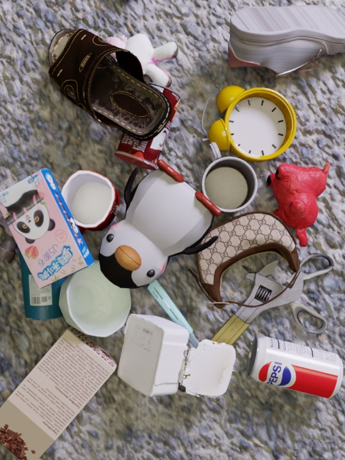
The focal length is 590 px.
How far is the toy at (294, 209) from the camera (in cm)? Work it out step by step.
Edges: (327, 162), (302, 246)
Actual size across the view ≈ 13.8 cm
Size in the image = √((327 - 302)² + (246 - 162)²) = 88 px
Depth = focal length · actual size / size in the image = 590 · 13.8 / 88 = 92.5 cm
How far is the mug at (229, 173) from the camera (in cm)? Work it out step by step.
Edges: (217, 144), (217, 206)
Actual size across the view ≈ 9.7 cm
Size in the image = 206 - 144 = 62 px
Depth = focal length · actual size / size in the image = 590 · 9.7 / 62 = 92.3 cm
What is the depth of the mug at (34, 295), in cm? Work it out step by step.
Edges: (21, 254), (27, 318)
Actual size across the view ≈ 10.1 cm
Size in the image = √((27 - 21)² + (318 - 254)²) = 64 px
Depth = focal length · actual size / size in the image = 590 · 10.1 / 64 = 93.1 cm
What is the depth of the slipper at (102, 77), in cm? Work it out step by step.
Edges: (50, 41), (167, 123)
Actual size across the view ≈ 21.6 cm
Size in the image = √((167 - 50)² + (123 - 41)²) = 143 px
Depth = focal length · actual size / size in the image = 590 · 21.6 / 143 = 89.1 cm
